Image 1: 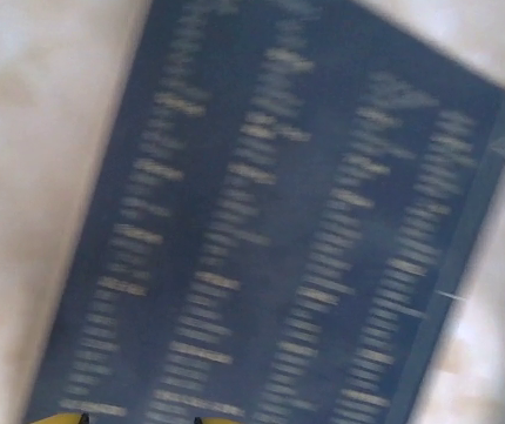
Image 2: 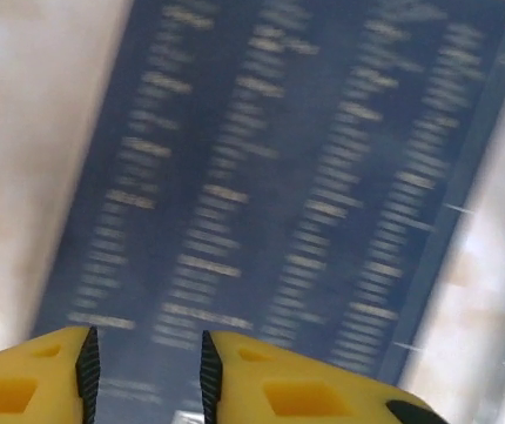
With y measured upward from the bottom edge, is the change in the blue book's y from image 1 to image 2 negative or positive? positive
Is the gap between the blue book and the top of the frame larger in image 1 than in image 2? yes
